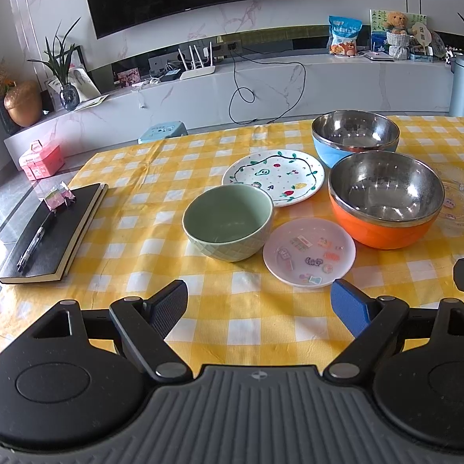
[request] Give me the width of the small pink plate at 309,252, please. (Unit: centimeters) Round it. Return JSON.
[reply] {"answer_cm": 10}
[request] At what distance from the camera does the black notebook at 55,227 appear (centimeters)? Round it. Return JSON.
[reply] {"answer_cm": 38}
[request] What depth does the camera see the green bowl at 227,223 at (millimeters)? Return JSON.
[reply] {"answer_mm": 342}
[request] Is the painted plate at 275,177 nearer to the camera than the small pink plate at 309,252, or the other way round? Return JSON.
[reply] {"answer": "small pink plate"}
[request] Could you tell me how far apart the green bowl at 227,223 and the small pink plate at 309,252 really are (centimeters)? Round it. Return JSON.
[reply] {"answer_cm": 10}
